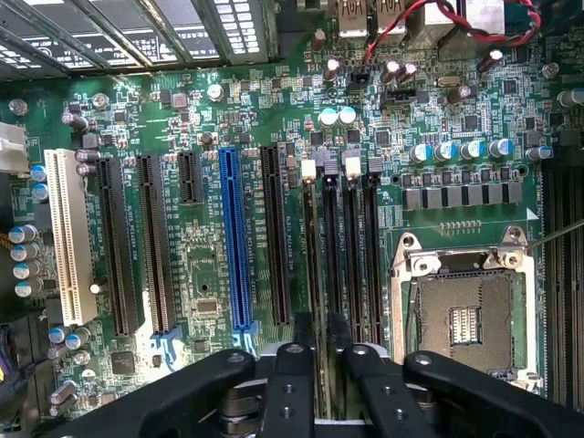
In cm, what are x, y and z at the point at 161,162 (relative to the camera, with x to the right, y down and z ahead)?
(-6.7, -3.1, 18.5)

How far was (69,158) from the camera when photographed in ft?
0.569

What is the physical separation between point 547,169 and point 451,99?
6.2 centimetres

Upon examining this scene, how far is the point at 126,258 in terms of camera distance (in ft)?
0.608

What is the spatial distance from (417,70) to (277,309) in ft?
0.464

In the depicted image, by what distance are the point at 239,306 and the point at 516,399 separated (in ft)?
0.414

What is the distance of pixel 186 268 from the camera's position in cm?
18.9

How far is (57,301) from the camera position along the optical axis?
185 millimetres

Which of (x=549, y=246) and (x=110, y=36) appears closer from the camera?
(x=110, y=36)

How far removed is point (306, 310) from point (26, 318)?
13.9 cm

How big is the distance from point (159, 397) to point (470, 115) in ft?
0.610

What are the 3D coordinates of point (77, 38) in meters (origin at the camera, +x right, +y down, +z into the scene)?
(-0.088, -0.076, 0.146)

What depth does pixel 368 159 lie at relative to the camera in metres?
0.169

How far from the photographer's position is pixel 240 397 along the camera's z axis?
3.86 inches

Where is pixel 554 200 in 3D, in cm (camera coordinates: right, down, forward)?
(13.5, -1.2, 18.3)

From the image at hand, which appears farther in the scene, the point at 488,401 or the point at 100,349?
the point at 100,349

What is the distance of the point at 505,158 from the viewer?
0.185m

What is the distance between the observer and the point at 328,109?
0.176 m

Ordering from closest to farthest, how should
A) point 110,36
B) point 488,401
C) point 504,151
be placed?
1. point 488,401
2. point 110,36
3. point 504,151

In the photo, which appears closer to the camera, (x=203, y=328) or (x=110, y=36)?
(x=110, y=36)

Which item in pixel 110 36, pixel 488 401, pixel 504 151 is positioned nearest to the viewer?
pixel 488 401

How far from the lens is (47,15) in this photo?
12.7 cm

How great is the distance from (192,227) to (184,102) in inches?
2.52
